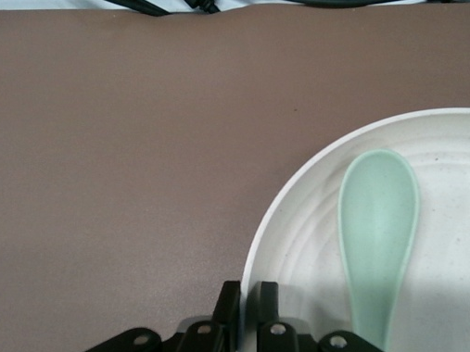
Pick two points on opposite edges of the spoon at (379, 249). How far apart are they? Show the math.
Actual size ≈ 3.3 cm
Edges: (340, 249), (411, 249)
Size in pixels = 411 - 340 = 71 px
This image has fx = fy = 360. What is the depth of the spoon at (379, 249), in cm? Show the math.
Distance = focal length * actual size / size in pixels = 360 * 3.3 / 71 = 16.7 cm
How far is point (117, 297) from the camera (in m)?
0.187
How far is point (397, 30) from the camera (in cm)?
22.3
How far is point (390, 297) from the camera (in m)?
0.165
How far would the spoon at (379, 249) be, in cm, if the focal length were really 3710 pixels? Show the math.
Distance = focal length * actual size / size in pixels = 3710 * 3.3 / 71 = 172.4 cm
